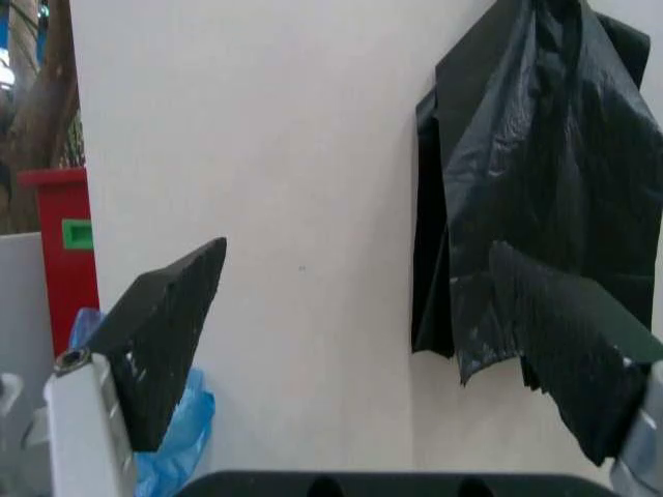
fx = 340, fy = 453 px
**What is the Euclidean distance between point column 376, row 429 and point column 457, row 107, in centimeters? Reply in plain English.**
They're about 41.9 cm apart.

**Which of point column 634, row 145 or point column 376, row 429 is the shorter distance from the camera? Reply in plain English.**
Should be point column 634, row 145.

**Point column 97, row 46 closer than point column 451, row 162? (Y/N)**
N

